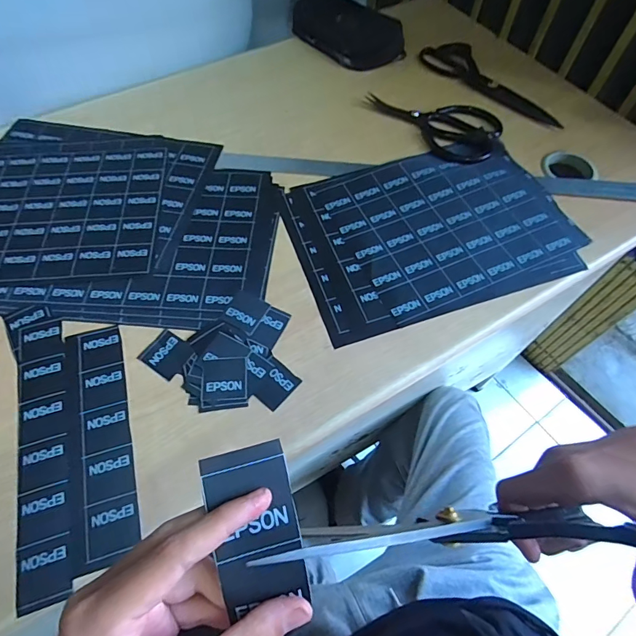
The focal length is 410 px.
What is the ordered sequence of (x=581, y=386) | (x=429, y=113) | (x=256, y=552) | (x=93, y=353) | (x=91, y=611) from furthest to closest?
1. (x=581, y=386)
2. (x=429, y=113)
3. (x=93, y=353)
4. (x=256, y=552)
5. (x=91, y=611)

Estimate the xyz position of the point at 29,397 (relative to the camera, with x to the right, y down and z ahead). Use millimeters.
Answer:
(-264, 72, 373)

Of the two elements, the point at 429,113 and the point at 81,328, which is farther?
the point at 429,113

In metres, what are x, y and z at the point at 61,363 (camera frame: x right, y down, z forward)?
(-0.246, 0.044, 0.390)

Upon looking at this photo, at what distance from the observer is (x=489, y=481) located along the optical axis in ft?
1.884

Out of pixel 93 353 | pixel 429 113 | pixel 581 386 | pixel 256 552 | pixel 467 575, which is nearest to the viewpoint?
pixel 256 552

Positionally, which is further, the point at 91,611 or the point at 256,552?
the point at 256,552

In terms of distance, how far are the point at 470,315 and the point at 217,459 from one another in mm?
312

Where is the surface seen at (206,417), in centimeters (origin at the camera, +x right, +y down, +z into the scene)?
(-9.9, 8.9, 36.3)

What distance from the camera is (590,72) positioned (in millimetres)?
738

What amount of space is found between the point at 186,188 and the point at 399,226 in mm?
265

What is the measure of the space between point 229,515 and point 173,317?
0.892 feet

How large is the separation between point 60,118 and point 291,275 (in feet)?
1.388

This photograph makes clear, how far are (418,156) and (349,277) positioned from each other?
213 mm

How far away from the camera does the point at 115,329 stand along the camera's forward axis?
407mm

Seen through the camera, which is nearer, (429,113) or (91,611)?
(91,611)

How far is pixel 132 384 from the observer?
1.247 feet

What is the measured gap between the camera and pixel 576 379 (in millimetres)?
1186

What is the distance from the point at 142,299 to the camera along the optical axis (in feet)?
1.390

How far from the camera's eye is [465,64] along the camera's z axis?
625mm

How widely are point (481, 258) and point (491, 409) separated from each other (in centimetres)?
82.2

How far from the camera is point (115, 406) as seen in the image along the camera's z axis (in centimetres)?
36.9

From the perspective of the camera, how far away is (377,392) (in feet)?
1.247
